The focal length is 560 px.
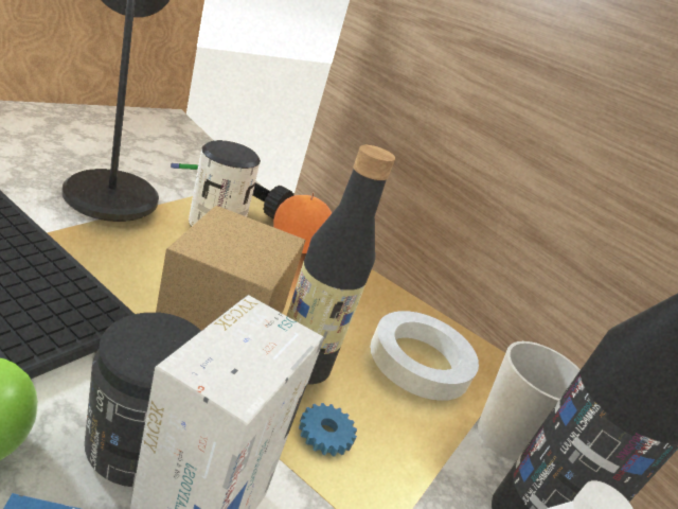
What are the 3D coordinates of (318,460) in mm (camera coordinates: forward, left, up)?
(465, 18, -172)

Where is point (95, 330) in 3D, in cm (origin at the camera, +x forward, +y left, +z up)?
(49.1, 22.1, -6.9)

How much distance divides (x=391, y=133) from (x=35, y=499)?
0.963 metres

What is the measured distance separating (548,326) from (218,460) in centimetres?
76.7

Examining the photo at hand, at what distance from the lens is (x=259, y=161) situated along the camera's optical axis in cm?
68.7

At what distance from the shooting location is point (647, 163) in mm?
802

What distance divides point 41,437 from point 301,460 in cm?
20.3

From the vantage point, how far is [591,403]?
0.398m

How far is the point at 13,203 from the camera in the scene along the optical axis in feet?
2.023

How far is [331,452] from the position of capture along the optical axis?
47.5 centimetres

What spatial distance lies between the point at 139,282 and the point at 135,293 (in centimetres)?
2.0

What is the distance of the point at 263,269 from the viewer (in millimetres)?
508

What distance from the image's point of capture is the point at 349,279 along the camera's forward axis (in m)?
0.478

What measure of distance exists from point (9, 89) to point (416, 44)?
0.729 metres

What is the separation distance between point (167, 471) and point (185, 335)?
105 mm

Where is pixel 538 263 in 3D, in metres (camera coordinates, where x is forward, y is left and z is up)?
(0.940, -0.326, -0.015)

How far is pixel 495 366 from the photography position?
2.166 feet

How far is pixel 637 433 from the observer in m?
0.380
